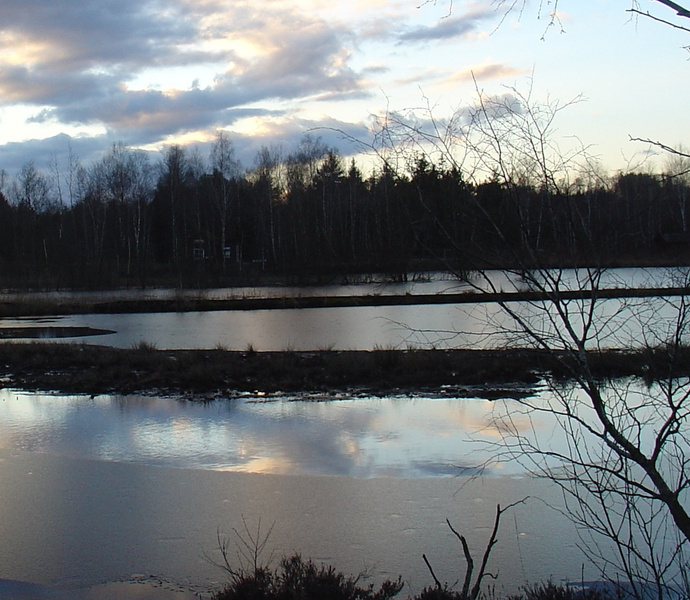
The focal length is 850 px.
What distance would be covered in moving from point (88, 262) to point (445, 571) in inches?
2713

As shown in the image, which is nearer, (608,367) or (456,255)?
(456,255)

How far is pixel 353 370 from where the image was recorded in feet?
69.3

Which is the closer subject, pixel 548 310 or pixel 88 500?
pixel 548 310

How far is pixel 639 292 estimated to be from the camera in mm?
6478

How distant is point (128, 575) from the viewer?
25.4ft

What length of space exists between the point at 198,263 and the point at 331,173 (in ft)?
47.3

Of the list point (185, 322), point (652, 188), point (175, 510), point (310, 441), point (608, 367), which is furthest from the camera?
point (185, 322)

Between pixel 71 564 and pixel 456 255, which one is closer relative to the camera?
pixel 456 255

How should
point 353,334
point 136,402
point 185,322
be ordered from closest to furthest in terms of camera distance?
point 136,402, point 353,334, point 185,322

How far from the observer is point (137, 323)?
3726cm

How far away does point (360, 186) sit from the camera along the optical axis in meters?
8.97

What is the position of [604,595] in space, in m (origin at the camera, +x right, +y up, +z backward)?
(1.86, -2.13, -6.72)

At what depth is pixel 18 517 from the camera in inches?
375

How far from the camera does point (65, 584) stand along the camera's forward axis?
24.7 ft

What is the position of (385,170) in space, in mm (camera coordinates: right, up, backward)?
(238, 773, -5061)

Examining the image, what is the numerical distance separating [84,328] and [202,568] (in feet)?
92.7

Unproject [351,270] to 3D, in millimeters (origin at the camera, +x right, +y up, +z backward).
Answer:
(429, 2289, -65244)

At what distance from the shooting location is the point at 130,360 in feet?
74.2

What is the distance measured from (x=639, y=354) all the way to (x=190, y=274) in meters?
60.6

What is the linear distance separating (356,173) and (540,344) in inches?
128

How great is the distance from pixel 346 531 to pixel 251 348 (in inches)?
589

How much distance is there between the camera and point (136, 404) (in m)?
18.0
